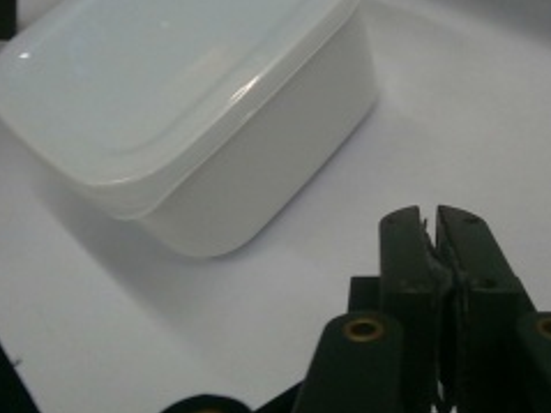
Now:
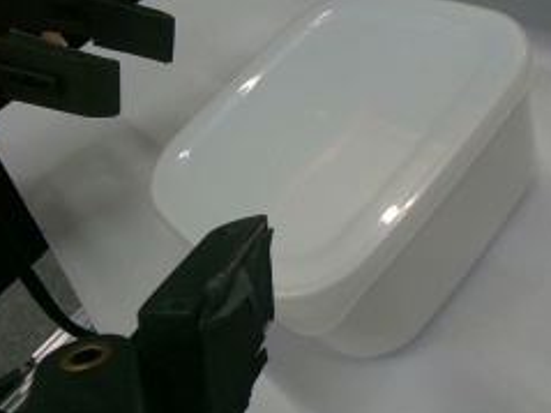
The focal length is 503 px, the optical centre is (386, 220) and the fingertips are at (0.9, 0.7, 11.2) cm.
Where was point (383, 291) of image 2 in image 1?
[212, 192]
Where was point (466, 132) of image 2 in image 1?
[287, 46]
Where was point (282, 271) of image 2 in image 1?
[105, 161]
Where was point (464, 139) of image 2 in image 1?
[284, 52]
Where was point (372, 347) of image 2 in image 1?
[204, 247]
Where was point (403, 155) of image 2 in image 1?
[229, 64]
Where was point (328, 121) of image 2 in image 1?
[166, 32]
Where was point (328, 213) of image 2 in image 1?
[155, 114]
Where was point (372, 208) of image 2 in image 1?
[194, 110]
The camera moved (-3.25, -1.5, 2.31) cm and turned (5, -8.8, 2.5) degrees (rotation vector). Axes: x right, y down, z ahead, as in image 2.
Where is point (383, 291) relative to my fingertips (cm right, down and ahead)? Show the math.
Match in image 1: (212, 192)
Lens distortion: small
Corrected for the turn = (212, 192) rotated by (-5, 8.8, -2.5) degrees = (295, 242)
Parallax in x = 295 − 383 = -88 px
Pixels from centre = 295 − 386 = -91 px
Depth = (focal length × move right − pixels from centre × move ahead) ÷ parallax = (503 × (-3.25) − (-91) × 2.31) ÷ (-88) = (-1634.75 − (-210.21)) ÷ (-88) = -1424.54 ÷ (-88) = 16.2 cm
Right of the camera = (x − centre x) × depth ÷ focal length = (383 − 386) × 16.2 ÷ 503 = -0.1 cm
Down from the camera = (y − centre y) × depth ÷ focal length = (291 − 220) × 16.2 ÷ 503 = 2.3 cm
Offset = (right, down, depth) − fingertips = (-0.1, 2.3, 16.2) − (0.9, 0.7, 11.2) = (-1.0, 1.6, 5.0) cm
Would closing now pinch that exact spot? no
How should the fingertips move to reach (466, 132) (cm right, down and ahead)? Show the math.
Match in image 1: (287, 46)
Lens distortion: small
Corrected for the turn = (287, 46) rotated by (-5, 8.8, -2.5) degrees = (361, 99)
Parallax in x = 361 − 466 = -105 px
Pixels from centre = 361 − 386 = -25 px
Depth = (focal length × move right − pixels from centre × move ahead) ÷ parallax = (503 × (-3.25) − (-25) × 2.31) ÷ (-105) = (-1634.75 − (-57.75)) ÷ (-105) = -1577 ÷ (-105) = 15.0 cm
Right of the camera = (x − centre x) × depth ÷ focal length = (466 − 386) × 15.0 ÷ 503 = 2.4 cm
Down from the camera = (y − centre y) × depth ÷ focal length = (132 − 220) × 15.0 ÷ 503 = -2.6 cm
Offset = (right, down, depth) − fingertips = (2.4, -2.6, 15.0) − (0.9, 0.7, 11.2) = (1.5, -3.3, 3.8) cm
Would closing now pinch that exact spot? no
